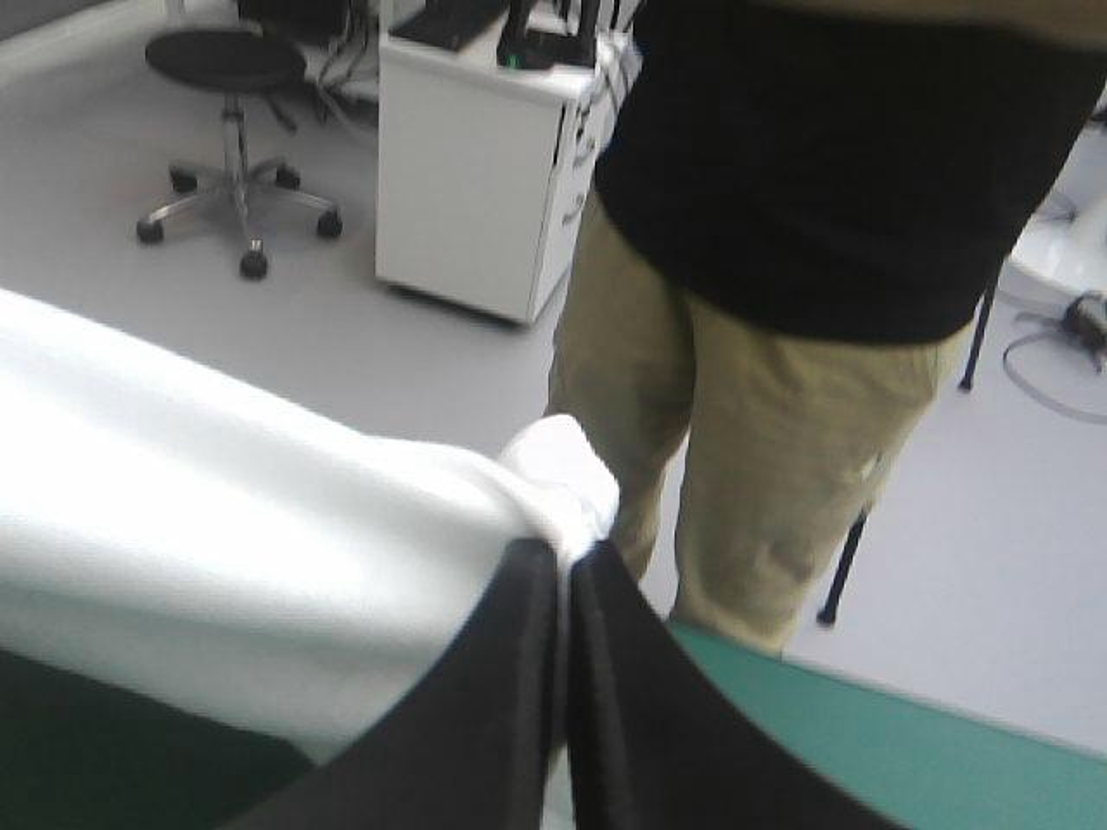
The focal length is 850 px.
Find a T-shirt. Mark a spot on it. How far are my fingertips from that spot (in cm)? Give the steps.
Where the fingertips would meet: pixel (560, 599), depth ≈ 12.2 cm
T-shirt: pixel (836, 177), depth ≈ 51.4 cm
Ahead = object depth - fingertip depth = 51.4 - 12.2 = 39.2 cm
Right of the fingertips ≈ 16.9 cm
Down from the fingertips ≈ -15.0 cm
Distance = √(ahead² + right² + down²) = √(39.2² + 16.9² + (-15.0)²) = 45.2 cm
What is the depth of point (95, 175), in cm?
217.0
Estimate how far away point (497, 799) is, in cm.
6.2
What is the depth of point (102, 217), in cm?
203.1
